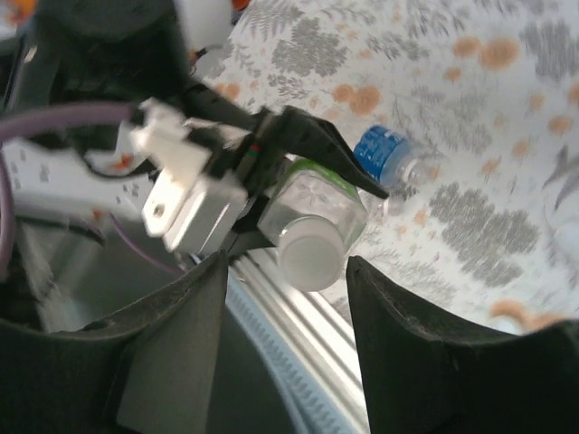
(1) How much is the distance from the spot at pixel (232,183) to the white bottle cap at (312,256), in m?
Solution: 0.051m.
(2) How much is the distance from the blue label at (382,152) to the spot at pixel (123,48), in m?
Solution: 0.310m.
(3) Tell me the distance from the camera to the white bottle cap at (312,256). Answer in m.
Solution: 0.165m.
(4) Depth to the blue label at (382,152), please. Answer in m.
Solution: 0.423m.
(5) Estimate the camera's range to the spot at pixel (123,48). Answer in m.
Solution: 0.182m.
